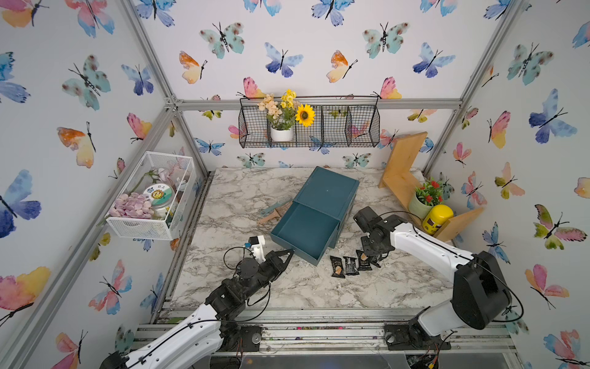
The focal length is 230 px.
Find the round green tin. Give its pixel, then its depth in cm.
(161, 195), 66.6 cm
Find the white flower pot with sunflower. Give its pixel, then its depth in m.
(286, 111), 0.875 m
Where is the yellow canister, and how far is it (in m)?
(439, 215), 0.842 m
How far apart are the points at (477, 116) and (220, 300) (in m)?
1.111
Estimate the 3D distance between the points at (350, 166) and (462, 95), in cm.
56.3
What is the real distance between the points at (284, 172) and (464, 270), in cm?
92.5
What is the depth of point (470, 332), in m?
0.772
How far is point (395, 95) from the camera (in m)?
0.949
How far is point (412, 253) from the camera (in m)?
0.565
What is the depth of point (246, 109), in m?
0.951
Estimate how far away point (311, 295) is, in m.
0.841
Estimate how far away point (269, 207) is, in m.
1.083
